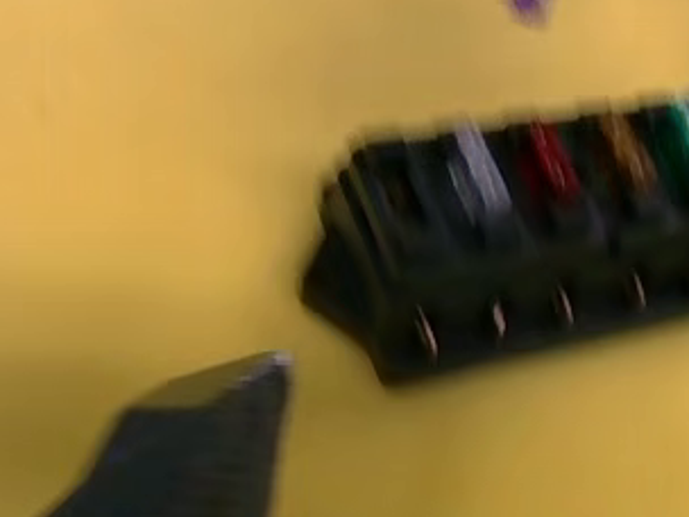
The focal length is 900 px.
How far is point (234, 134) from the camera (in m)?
0.203
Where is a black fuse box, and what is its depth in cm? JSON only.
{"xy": [449, 268], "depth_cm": 15.9}
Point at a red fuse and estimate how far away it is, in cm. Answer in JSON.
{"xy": [551, 171], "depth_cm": 16.9}
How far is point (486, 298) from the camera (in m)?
0.168
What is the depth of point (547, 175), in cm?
16.9
